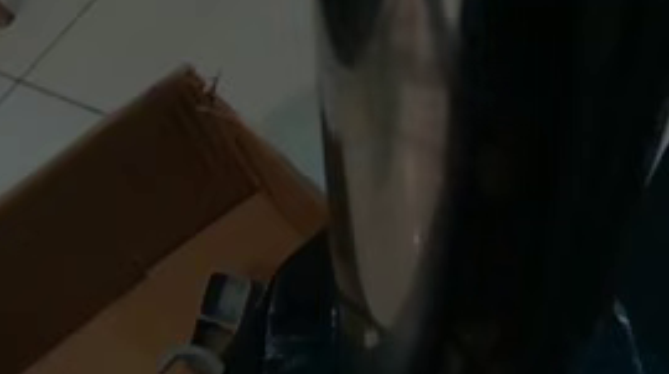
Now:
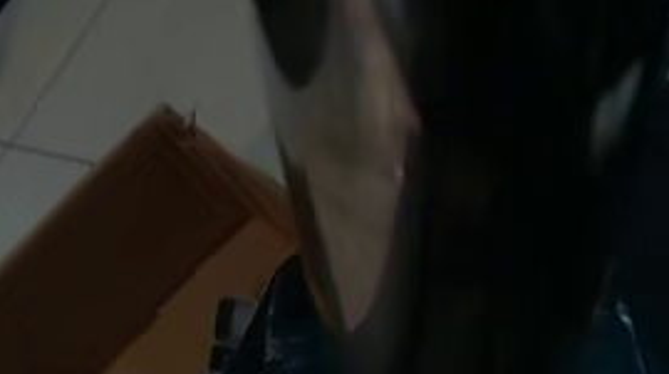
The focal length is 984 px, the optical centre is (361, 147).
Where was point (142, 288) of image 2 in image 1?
[135, 247]
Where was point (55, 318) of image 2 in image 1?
[44, 263]
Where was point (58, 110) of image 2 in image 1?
[73, 54]
